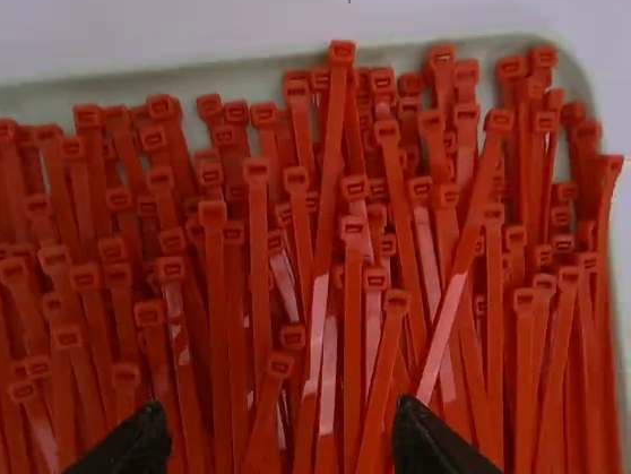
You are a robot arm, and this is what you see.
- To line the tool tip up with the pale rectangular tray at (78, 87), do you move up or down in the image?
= up
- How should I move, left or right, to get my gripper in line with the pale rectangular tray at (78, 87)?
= left
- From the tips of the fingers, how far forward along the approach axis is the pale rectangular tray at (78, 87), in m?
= 0.101
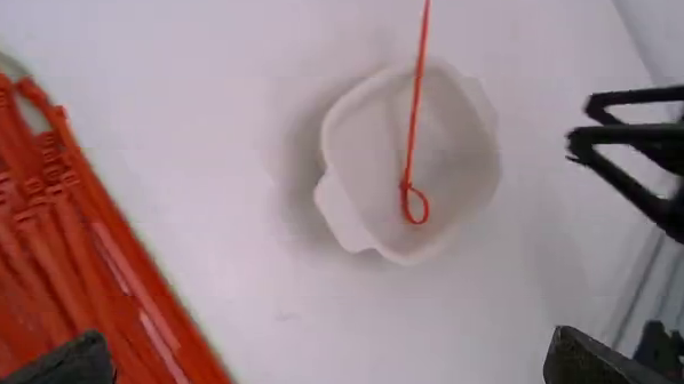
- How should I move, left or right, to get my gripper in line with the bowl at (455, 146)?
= right
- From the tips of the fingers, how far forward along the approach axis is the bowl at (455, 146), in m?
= 0.352
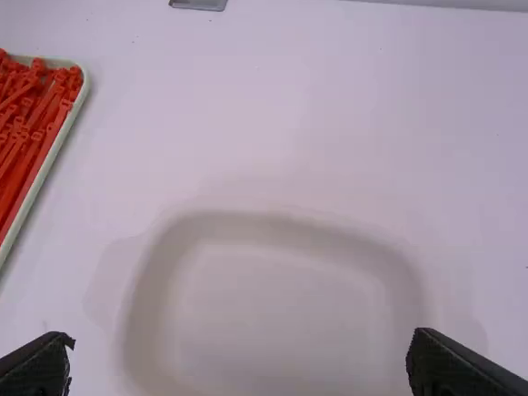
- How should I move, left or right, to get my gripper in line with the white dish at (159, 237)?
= left
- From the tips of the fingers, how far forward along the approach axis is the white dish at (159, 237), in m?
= 0.151
